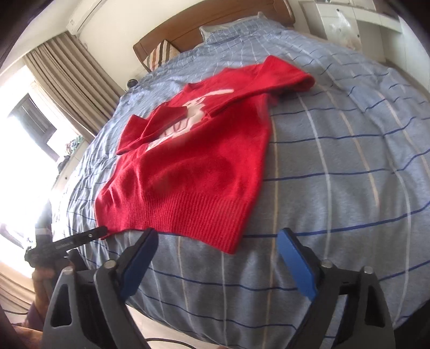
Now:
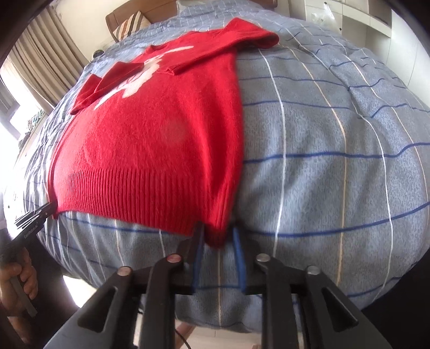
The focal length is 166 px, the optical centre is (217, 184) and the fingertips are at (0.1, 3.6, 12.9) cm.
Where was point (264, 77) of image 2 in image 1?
[310, 139]
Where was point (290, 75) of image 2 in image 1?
[332, 132]
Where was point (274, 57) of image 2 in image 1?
[315, 109]
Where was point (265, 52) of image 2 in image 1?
[305, 99]
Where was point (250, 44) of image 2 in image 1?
[288, 88]
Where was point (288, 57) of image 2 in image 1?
[328, 106]
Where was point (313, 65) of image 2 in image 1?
[351, 112]
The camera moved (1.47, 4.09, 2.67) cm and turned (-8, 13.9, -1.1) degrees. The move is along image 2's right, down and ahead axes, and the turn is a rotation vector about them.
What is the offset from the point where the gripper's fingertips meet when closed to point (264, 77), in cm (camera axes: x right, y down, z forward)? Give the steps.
In image 1: (310, 139)
Lens distortion: too large to triangulate
Depth ≈ 14.0 cm
Right of the camera ≈ 4.8 cm
Down from the camera ≈ -11.0 cm
From the fingertips = (right, down, depth) - fingertips = (4.8, -11.0, 14.0) - (0.1, 3.6, 12.9) = (4.7, -14.6, 1.1) cm
If I closed now, would that point be between the fingertips? no
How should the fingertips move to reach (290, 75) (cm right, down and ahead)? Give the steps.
In image 1: (332, 132)
Lens distortion: too large to triangulate
Depth ≈ 13.8 cm
Right of the camera ≈ 7.9 cm
Down from the camera ≈ -11.8 cm
From the fingertips = (right, down, depth) - fingertips = (7.9, -11.8, 13.8) - (0.1, 3.6, 12.9) = (7.8, -15.4, 0.9) cm
If I closed now, would that point be between the fingertips? no
